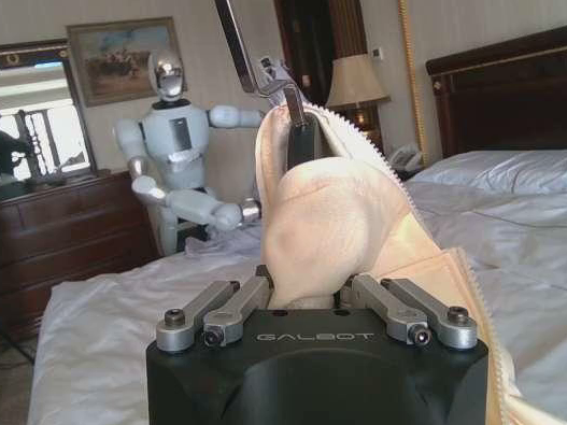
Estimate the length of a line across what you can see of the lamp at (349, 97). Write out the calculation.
Actual size ≈ 31.5 cm
Opposite edges: (329, 95), (378, 102)
Apparent size = √((378 − 329)² + (102 − 95)²) = 49 px
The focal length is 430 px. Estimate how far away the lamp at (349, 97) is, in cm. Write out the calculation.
Distance = focal length × actual size ÷ apparent size = 430 × 31.5 ÷ 49 = 276.4 cm
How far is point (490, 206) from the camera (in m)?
1.303
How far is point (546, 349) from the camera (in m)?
0.717
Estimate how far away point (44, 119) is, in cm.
309.0
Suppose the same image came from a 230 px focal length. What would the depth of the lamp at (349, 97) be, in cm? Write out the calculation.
Distance = focal length × actual size ÷ apparent size = 230 × 31.5 ÷ 49 = 147.9 cm
